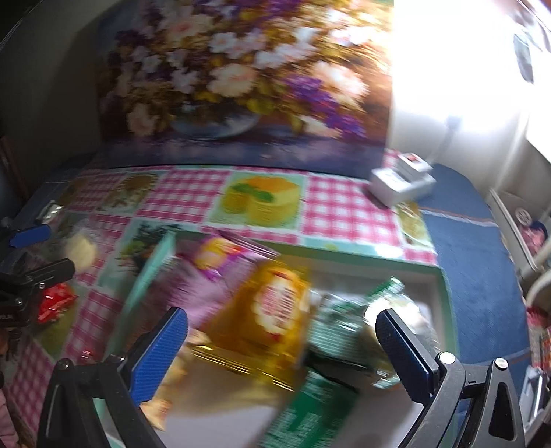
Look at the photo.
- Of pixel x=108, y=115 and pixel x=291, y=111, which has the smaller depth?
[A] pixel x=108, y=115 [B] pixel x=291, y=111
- B
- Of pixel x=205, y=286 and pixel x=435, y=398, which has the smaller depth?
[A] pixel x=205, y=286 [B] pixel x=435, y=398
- B
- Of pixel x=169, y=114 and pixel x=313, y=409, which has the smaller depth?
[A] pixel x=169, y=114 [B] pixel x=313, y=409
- B
